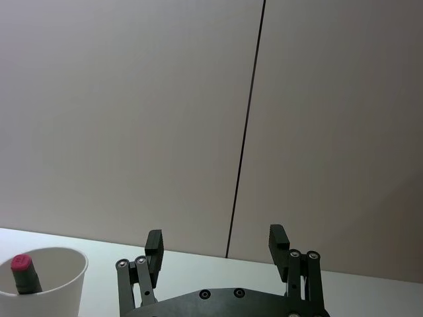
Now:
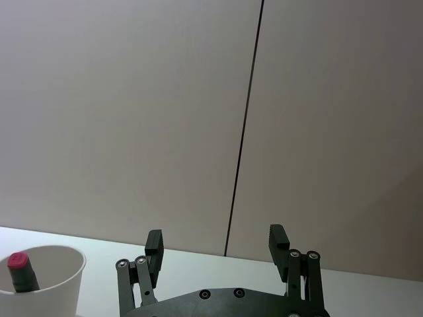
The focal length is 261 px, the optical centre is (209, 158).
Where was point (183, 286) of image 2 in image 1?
[184, 287]
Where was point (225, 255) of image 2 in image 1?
[226, 257]
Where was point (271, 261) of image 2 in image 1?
[271, 262]
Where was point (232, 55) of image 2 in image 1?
[233, 57]
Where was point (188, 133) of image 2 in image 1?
[189, 134]
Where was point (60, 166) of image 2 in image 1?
[61, 167]
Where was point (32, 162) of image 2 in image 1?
[32, 163]
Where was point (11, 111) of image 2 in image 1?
[12, 112]
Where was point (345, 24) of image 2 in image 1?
[346, 27]
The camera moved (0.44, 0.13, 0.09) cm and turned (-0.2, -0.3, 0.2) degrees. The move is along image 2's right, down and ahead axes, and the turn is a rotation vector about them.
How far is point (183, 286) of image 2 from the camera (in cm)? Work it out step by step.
Same point in image 1: (184, 287)
Lens distortion: small
Without the rotation = (184, 287) rotated by (0.2, 0.3, -0.2) degrees = (186, 286)
Shift in x = 186 - 183 = 3 px, too small to triangulate
Estimated depth ≈ 44.2 cm
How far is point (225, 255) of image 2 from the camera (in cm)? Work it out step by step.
Same point in image 1: (226, 257)
Lens distortion: small
Without the rotation = (226, 257) rotated by (0.2, 0.3, -0.2) degrees = (228, 256)
Shift in x = 228 - 225 = 3 px, too small to triangulate
Estimated depth ≈ 54.9 cm
